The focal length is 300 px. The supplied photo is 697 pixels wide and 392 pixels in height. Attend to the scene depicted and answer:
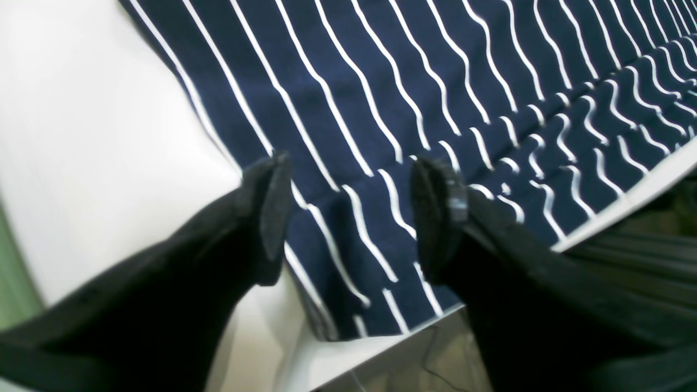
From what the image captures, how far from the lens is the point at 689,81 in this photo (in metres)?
0.249

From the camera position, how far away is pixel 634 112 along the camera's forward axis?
0.244m

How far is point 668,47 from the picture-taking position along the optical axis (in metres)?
0.247

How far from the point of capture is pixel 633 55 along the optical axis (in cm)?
24.4

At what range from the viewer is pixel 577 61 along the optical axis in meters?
0.238

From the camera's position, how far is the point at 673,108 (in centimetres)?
24.7

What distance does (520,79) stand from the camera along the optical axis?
234mm
